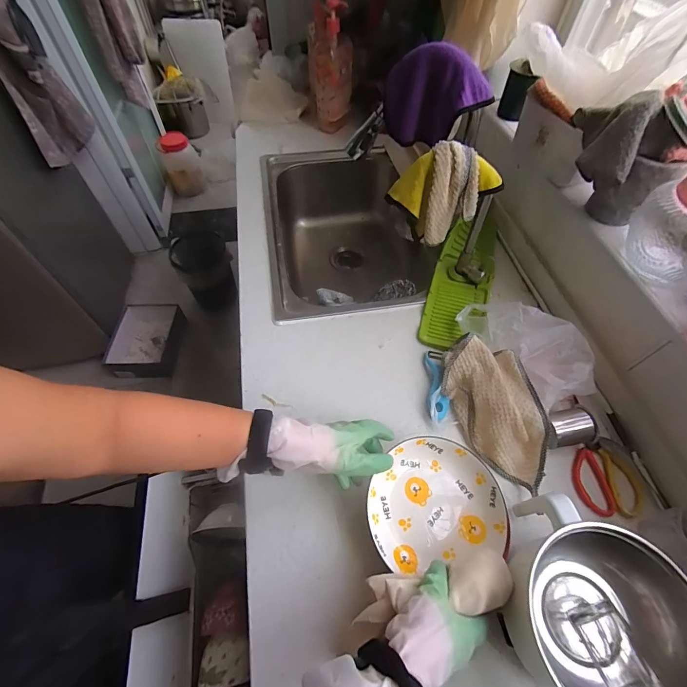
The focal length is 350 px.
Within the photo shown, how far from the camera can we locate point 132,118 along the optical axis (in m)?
1.421

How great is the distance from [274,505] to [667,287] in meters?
0.648

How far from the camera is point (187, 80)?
1821 millimetres

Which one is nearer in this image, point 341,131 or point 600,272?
point 600,272

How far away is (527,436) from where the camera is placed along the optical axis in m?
0.502

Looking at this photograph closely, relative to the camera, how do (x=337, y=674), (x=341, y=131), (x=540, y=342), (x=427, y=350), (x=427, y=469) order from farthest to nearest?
(x=341, y=131) > (x=427, y=350) > (x=540, y=342) > (x=427, y=469) > (x=337, y=674)

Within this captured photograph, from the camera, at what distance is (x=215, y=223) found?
2022mm

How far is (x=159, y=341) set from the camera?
57.78 inches

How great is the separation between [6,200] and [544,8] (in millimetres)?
1604

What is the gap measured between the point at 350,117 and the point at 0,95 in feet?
3.111

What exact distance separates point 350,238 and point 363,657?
3.117 feet

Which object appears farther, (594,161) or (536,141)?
(536,141)

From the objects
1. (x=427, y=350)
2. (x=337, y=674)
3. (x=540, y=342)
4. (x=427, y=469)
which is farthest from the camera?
(x=427, y=350)

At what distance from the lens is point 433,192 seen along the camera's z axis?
1.757 ft

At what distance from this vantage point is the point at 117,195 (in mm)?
1383

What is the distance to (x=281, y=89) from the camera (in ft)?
3.283

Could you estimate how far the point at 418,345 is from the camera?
633 mm

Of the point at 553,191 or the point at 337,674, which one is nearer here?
the point at 337,674

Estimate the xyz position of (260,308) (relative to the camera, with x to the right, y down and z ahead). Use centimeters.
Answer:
(-15.8, -6.6, 67.0)

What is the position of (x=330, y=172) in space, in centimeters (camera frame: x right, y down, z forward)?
(-3.7, -47.5, 97.6)

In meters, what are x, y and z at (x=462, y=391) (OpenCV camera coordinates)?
(0.188, 0.076, 0.555)

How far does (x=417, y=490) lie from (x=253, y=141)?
3.314 ft

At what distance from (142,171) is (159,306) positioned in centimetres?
64.6
